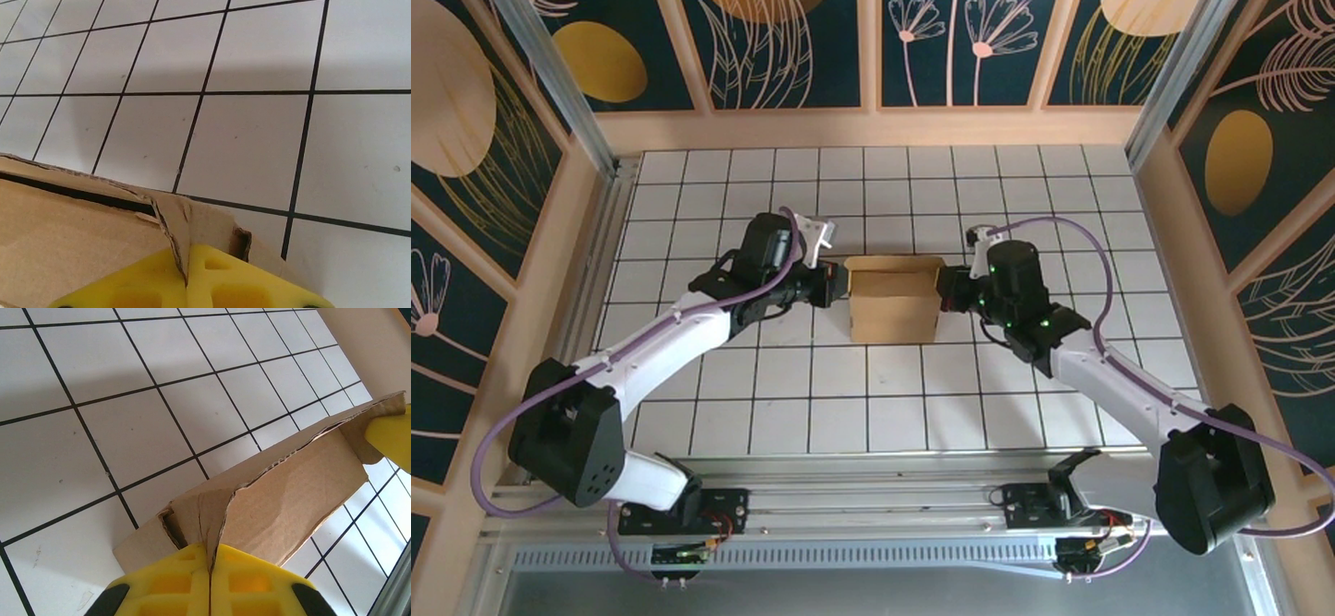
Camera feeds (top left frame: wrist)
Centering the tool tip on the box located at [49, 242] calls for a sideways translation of 5 centimetres left.
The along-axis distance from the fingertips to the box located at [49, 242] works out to 4 centimetres.
